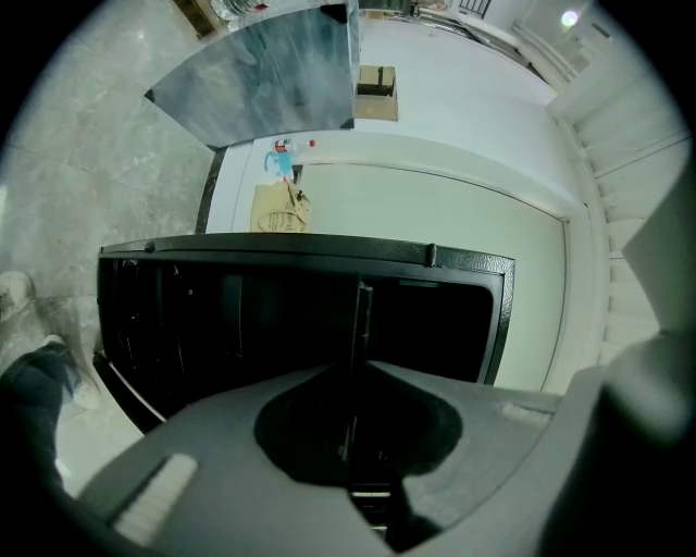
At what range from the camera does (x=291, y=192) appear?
0.667 m

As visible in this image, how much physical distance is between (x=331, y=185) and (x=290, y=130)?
1.104 ft

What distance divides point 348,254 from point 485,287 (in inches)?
5.55

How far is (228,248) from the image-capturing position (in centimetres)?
15.0

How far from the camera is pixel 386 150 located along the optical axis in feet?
2.233

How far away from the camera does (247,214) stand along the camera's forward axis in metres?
0.643

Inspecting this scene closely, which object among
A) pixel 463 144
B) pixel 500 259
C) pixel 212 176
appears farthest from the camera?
pixel 212 176

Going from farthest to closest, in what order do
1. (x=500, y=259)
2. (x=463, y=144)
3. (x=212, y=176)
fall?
(x=212, y=176), (x=463, y=144), (x=500, y=259)

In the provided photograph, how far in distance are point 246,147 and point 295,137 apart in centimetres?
28.1

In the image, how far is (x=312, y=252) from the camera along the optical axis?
144mm

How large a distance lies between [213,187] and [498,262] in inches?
43.88

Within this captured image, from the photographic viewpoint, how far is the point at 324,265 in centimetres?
14.4

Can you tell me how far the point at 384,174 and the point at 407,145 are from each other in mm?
191

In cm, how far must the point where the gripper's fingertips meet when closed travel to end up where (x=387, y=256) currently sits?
8.2

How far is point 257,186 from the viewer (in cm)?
62.9

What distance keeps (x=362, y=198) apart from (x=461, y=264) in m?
0.752

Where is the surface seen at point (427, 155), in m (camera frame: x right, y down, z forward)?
(0.390, -0.607, 0.656)

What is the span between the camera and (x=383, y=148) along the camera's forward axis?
66.7cm

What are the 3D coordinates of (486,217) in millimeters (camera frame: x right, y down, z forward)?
(772, -340, 733)

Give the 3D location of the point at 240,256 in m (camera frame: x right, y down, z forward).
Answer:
(-0.110, -0.022, 0.149)

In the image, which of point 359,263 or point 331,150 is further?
point 331,150

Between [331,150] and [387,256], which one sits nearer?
[387,256]

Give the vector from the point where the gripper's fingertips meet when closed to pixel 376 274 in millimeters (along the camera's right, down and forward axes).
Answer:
(17, -56, 36)

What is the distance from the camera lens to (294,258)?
0.146 meters

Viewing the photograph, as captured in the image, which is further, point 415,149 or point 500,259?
point 415,149

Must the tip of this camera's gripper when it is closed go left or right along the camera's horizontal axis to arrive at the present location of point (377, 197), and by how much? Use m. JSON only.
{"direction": "right", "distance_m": 0.138}
